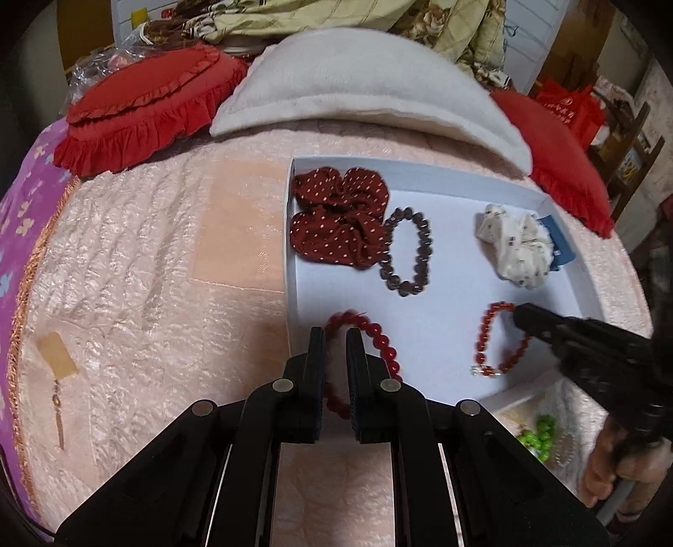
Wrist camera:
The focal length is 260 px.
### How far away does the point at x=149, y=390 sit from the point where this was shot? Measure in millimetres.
The point at x=149, y=390 sits about 124 millimeters away.

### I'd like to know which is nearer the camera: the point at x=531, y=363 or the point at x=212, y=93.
The point at x=531, y=363 is in front.

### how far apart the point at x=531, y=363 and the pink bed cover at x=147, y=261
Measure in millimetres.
My estimate is 332 millimeters.

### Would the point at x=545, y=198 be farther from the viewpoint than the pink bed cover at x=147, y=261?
Yes.

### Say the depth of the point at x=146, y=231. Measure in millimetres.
Depth: 178 millimeters.

